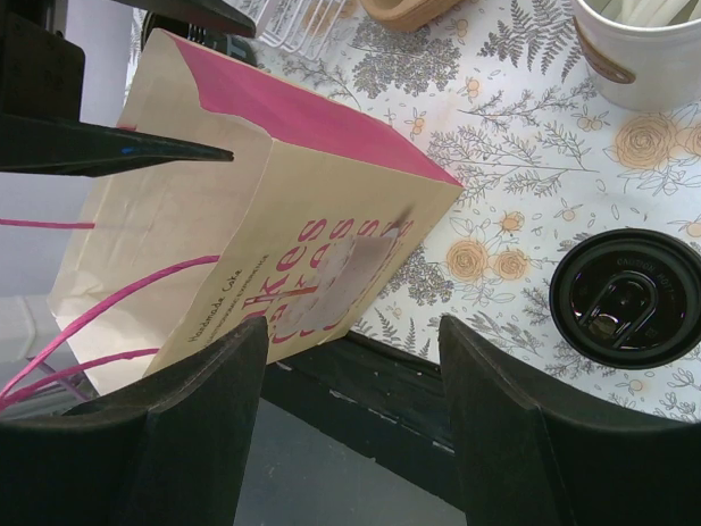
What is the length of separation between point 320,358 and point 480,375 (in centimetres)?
44.1

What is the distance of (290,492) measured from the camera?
56.0 cm

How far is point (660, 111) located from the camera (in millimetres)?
339

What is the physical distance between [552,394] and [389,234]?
29.0 cm

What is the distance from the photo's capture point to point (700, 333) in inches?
9.95

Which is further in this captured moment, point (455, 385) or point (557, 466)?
point (455, 385)

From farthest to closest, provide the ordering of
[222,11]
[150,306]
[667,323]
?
[150,306] → [667,323] → [222,11]

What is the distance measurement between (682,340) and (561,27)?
0.896 ft

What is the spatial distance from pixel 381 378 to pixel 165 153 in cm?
35.5

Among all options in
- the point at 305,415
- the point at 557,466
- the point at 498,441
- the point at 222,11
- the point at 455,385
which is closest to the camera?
the point at 557,466

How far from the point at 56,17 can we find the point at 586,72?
37.0cm

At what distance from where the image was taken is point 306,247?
0.913ft

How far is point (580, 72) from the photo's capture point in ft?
1.21

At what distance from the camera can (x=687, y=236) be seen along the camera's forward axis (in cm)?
33.3

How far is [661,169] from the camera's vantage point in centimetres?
34.0

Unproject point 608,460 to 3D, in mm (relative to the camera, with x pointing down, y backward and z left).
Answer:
(22, -49, -29)

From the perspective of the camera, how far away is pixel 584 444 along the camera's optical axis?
5.4cm

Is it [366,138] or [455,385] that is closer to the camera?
[455,385]

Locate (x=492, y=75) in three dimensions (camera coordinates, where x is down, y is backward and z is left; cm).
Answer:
(-17.2, -40.8, -13.0)

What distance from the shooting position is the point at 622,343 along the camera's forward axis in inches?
10.50

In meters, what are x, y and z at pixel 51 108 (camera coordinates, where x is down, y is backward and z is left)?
(-0.069, -0.199, 0.133)

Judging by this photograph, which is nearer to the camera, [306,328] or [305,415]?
[306,328]

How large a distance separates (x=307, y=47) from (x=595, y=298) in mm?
422
